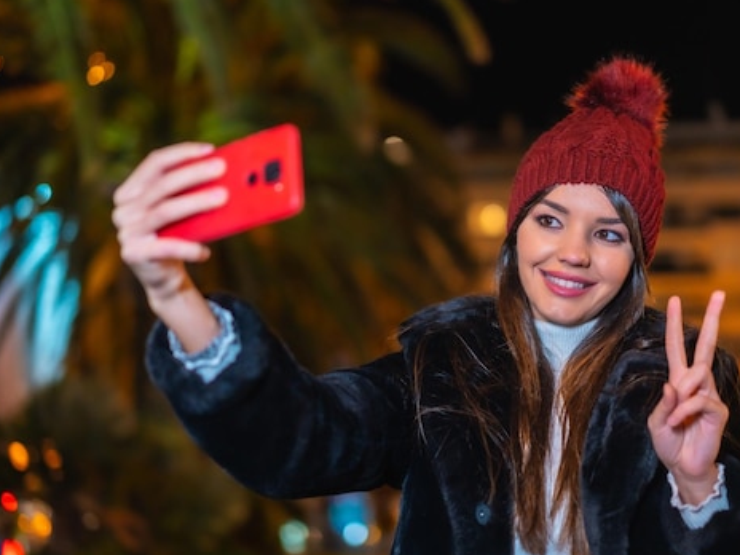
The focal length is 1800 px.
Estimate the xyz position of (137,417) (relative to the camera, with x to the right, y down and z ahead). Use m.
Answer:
(-2.00, 1.20, 15.52)

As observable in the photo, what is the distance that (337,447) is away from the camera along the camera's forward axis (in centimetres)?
313

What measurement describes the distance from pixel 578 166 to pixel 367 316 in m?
15.4

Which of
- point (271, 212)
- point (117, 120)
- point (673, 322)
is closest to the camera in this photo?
point (271, 212)

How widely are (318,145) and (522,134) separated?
57.8 metres

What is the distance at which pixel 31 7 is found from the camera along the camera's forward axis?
1037 cm

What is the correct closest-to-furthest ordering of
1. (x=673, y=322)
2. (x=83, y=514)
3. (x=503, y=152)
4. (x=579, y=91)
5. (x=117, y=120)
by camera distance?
(x=673, y=322), (x=579, y=91), (x=83, y=514), (x=117, y=120), (x=503, y=152)

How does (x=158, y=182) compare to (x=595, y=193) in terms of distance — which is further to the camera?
(x=595, y=193)

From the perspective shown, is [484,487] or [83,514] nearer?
[484,487]

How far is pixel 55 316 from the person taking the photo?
60.7ft

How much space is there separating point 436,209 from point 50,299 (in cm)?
451

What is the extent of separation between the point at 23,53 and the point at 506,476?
46.4ft

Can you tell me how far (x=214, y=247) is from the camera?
1730 centimetres

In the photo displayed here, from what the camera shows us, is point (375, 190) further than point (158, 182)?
Yes

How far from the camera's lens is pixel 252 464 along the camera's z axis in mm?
3020

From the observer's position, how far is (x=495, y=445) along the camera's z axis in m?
3.27

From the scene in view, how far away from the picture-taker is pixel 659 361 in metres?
3.32

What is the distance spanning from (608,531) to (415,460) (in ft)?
1.29

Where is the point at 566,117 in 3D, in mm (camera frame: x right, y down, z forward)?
(405, -330, 3698)

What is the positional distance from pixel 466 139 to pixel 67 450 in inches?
2469

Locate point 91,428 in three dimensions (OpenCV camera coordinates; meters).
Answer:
(-2.17, 1.18, 14.06)

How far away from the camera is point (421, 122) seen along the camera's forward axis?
2045 centimetres

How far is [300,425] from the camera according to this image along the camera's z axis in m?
3.04
